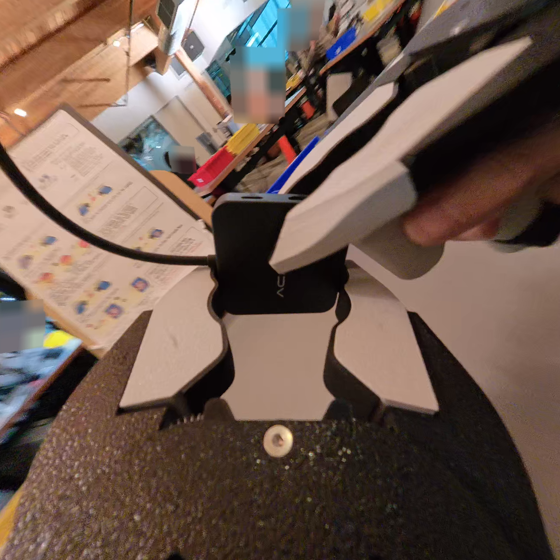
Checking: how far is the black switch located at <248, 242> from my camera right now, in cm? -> Around 10.4 centimetres.
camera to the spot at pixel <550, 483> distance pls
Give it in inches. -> It's roughly 5.6 inches from the lens.
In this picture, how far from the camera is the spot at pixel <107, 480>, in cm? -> 4.4 centimetres or so.
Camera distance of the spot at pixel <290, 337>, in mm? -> Roughly 353 millimetres from the viewpoint.
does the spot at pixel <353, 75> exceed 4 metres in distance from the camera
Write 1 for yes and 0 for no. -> 0
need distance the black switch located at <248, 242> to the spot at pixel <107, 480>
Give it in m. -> roughly 0.083 metres
